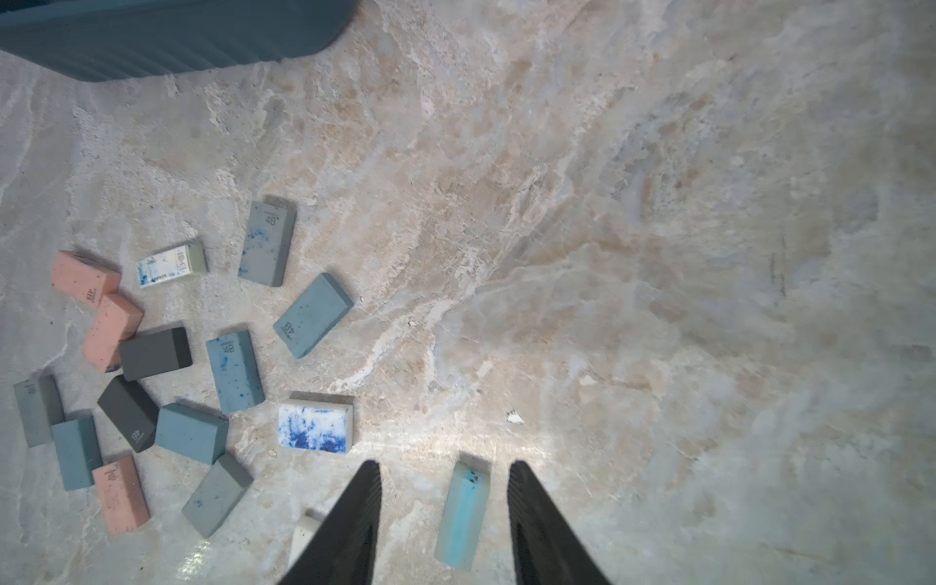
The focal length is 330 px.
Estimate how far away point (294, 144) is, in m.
0.201
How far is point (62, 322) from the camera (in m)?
0.238
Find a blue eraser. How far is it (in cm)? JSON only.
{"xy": [232, 358], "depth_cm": 20.1}
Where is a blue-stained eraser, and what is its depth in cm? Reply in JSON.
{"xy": [190, 431], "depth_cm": 20.8}
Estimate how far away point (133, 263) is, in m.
0.225
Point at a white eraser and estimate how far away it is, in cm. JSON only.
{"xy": [177, 263], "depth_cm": 20.4}
